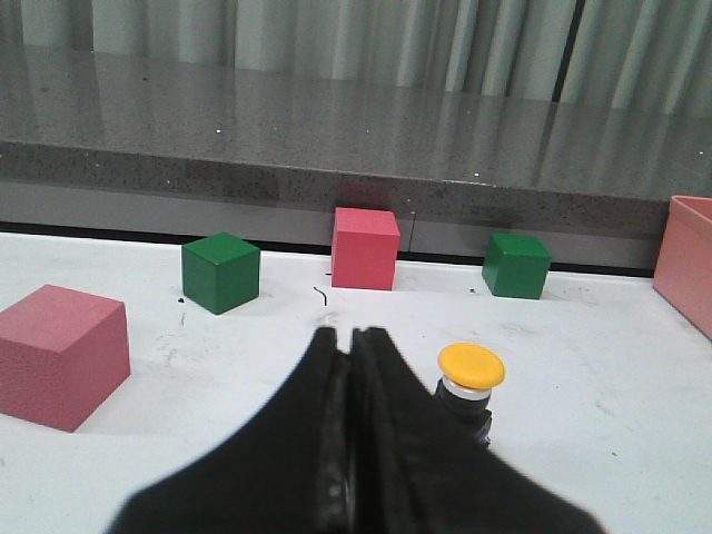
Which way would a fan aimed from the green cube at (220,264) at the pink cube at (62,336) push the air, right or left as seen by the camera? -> Left
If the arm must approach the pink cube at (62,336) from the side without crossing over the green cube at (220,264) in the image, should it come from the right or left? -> Left
